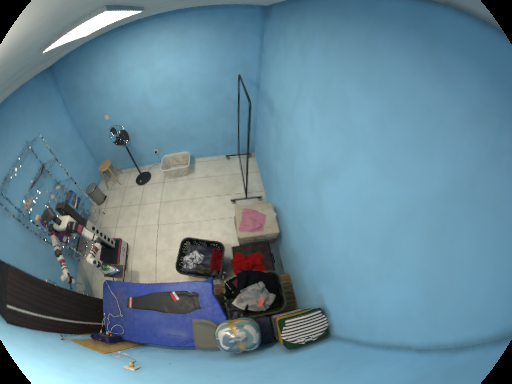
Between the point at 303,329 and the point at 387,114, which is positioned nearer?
the point at 387,114

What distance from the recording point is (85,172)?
85.87 inches

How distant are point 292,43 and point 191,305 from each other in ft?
7.612

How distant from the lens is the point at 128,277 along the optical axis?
1.773 meters

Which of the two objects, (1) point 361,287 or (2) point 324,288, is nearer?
(1) point 361,287

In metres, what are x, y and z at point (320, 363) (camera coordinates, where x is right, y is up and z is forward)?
(0.313, -0.834, 0.536)

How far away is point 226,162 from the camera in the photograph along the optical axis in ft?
10.151

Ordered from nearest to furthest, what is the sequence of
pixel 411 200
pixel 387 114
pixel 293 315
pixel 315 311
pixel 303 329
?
pixel 411 200, pixel 387 114, pixel 303 329, pixel 315 311, pixel 293 315

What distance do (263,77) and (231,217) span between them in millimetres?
1952

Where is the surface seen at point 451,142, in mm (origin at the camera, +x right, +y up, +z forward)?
(515, 130, 249)

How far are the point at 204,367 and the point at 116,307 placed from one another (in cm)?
115.5

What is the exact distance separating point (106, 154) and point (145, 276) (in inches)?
93.12

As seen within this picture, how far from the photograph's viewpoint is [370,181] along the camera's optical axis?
2.037 feet

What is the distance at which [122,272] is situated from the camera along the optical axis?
1.335 m

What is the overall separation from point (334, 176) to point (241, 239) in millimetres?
1381

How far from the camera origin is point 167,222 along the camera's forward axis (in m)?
2.329

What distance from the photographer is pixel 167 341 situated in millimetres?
1033

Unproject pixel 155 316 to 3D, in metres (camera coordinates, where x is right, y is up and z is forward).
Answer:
(-0.913, -1.131, 1.156)

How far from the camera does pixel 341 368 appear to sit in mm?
415

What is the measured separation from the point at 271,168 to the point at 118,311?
7.857ft

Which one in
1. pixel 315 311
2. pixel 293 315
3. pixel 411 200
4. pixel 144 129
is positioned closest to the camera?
pixel 411 200

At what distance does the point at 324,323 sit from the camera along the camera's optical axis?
0.941 m

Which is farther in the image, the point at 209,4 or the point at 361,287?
the point at 209,4
